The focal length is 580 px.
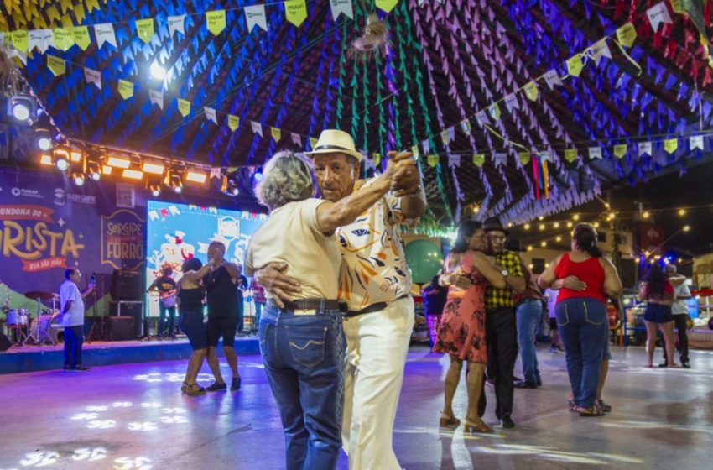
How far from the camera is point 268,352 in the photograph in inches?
86.7

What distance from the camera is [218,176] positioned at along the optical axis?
1430 centimetres

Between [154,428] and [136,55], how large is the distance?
28.5 ft

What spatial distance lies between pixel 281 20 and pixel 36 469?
8872 millimetres

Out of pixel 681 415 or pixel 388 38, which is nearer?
pixel 681 415

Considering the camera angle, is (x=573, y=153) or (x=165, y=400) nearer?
(x=165, y=400)

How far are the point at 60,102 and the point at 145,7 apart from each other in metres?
5.21

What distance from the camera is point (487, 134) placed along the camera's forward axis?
13805 mm

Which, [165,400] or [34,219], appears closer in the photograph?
[165,400]

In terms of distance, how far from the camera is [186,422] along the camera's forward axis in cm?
473

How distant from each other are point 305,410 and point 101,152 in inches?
507

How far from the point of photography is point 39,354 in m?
9.59

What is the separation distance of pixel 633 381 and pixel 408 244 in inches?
349

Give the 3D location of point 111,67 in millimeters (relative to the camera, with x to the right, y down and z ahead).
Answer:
(-4911, -3361, 11562)

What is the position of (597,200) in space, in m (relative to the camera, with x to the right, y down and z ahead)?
(7.63, -1.10, 18.22)

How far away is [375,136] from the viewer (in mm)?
16406

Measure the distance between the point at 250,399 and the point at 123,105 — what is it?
31.5 feet

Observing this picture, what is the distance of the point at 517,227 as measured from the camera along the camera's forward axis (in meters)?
22.7

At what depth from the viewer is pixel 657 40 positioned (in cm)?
789

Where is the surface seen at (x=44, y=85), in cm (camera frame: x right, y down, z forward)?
(-631, -303, 1165)

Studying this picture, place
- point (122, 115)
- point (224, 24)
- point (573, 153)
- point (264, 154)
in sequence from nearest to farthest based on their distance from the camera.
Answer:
point (224, 24) < point (573, 153) < point (122, 115) < point (264, 154)

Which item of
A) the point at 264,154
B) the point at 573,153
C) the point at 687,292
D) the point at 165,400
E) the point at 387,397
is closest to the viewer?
the point at 387,397

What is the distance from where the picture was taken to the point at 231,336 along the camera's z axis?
21.0 ft
